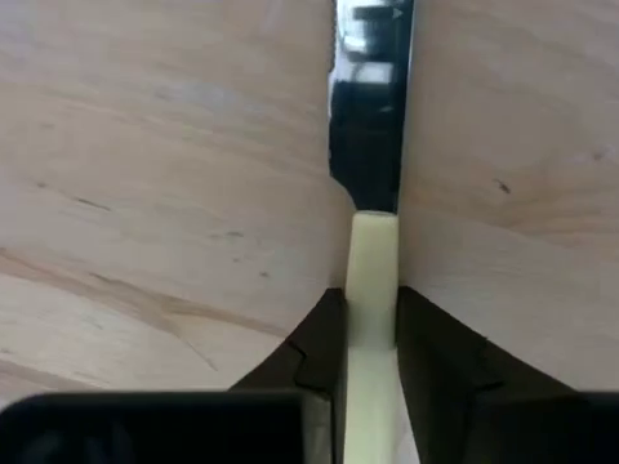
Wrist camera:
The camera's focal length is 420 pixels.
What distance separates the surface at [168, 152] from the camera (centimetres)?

roughly 9.7 cm

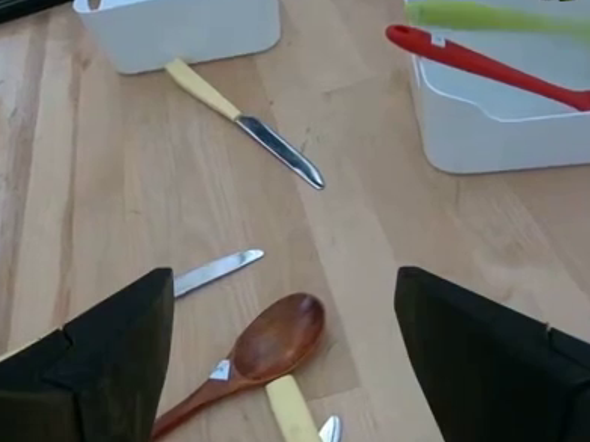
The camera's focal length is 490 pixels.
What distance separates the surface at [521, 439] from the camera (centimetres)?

roughly 7.1 cm

